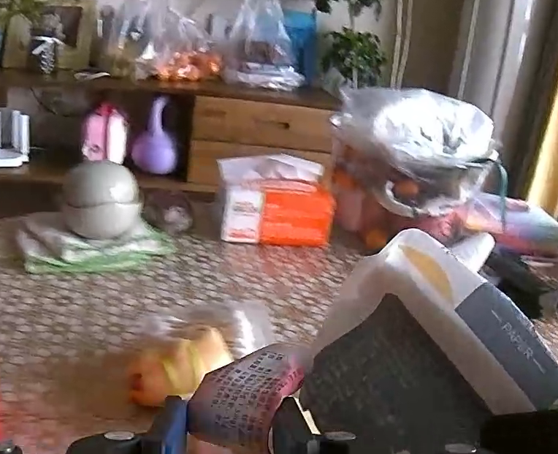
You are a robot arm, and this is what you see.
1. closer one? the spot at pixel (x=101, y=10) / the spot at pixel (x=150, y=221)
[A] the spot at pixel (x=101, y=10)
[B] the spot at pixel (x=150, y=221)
B
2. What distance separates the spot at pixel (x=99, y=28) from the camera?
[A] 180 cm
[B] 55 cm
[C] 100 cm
A
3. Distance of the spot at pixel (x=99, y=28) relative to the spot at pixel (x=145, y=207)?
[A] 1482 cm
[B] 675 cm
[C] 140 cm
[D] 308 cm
C
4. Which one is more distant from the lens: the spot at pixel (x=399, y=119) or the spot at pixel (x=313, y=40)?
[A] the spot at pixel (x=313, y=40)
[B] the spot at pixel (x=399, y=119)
A
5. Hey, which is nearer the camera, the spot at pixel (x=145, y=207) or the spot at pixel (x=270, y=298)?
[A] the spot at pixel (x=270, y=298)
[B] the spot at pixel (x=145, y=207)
A
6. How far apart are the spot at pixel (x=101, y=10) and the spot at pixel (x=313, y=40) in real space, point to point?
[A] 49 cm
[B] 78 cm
B
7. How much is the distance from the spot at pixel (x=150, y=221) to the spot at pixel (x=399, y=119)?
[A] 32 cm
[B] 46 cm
A
